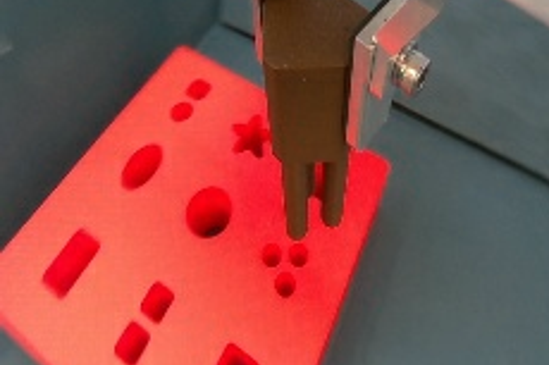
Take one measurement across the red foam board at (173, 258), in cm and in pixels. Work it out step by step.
Actual span ≈ 22.8 cm
Endpoints: (55, 190), (324, 345)
Span in pixels = √((324 - 55)² + (345 - 190)²) = 310 px
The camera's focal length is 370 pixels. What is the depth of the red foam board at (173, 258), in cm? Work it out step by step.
Depth = focal length × actual span / span in pixels = 370 × 22.8 / 310 = 27.2 cm
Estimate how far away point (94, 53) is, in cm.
34.2
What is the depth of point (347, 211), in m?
0.297
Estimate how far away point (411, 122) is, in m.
0.411
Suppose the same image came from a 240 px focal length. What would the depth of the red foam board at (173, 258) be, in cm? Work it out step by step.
Depth = focal length × actual span / span in pixels = 240 × 22.8 / 310 = 17.7 cm
